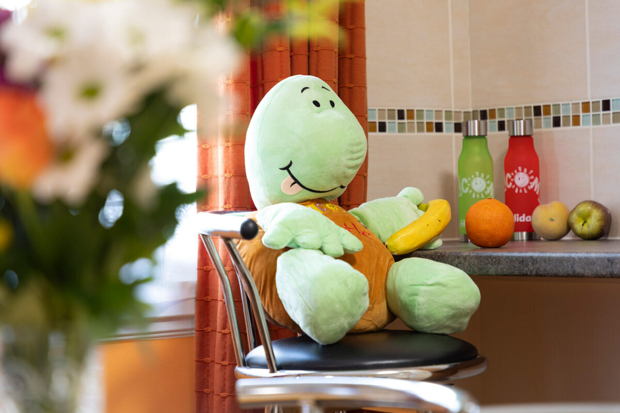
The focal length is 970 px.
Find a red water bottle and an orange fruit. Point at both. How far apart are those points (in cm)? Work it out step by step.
Red water bottle: pixel (521, 178), depth ≈ 180.4 cm
Orange fruit: pixel (489, 223), depth ≈ 155.6 cm
Gap across the image ≈ 13.3 cm
Depth gap = 180.4 - 155.6 = 24.8 cm
Straight-line distance = sqrt(gap across the image^2 + depth gap^2) = sqrt(13.3^2 + 24.8^2) = 28.1 cm
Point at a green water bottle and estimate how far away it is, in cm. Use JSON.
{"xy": [473, 170], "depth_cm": 180.3}
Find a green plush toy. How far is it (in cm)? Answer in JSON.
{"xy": [329, 239], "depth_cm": 137.5}
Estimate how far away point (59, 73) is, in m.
0.725
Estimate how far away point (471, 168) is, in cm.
180.3
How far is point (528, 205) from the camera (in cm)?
180.0
